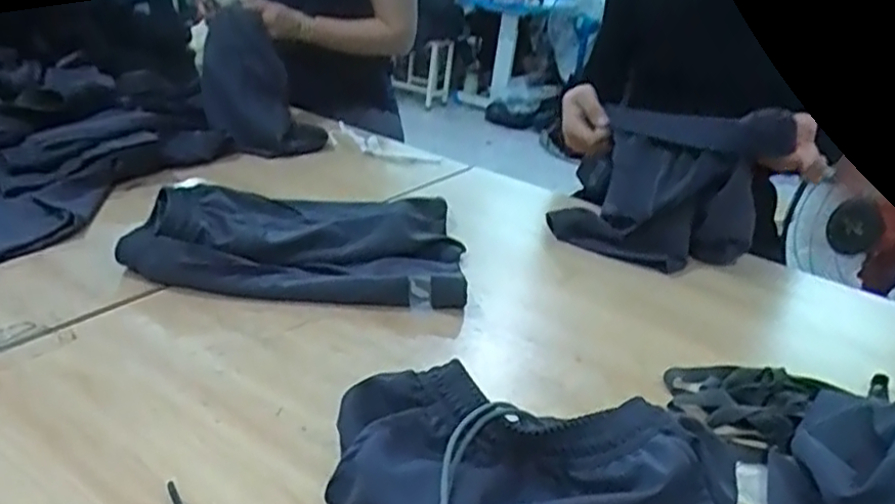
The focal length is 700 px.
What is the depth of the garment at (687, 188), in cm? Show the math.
Edges: (547, 222), (793, 115)
Real size ~ 35.0 cm
Size in the image = sqrt((793 - 547)**2 + (222 - 115)**2) = 268 px
Distance from the camera = focal length * real size / size in the image = 700 * 35.0 / 268 = 91.4 cm
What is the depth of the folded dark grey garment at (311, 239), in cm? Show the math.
Edges: (120, 237), (460, 256)
Real size ~ 40.8 cm
Size in the image = sqrt((460 - 120)**2 + (256 - 237)**2) = 341 px
Distance from the camera = focal length * real size / size in the image = 700 * 40.8 / 341 = 83.8 cm
